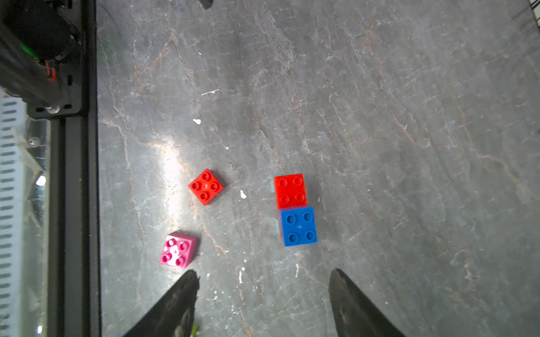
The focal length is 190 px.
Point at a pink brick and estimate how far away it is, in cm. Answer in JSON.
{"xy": [179, 248], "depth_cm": 22.4}
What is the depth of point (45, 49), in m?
0.240
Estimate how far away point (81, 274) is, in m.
0.234
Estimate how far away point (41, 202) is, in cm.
24.1
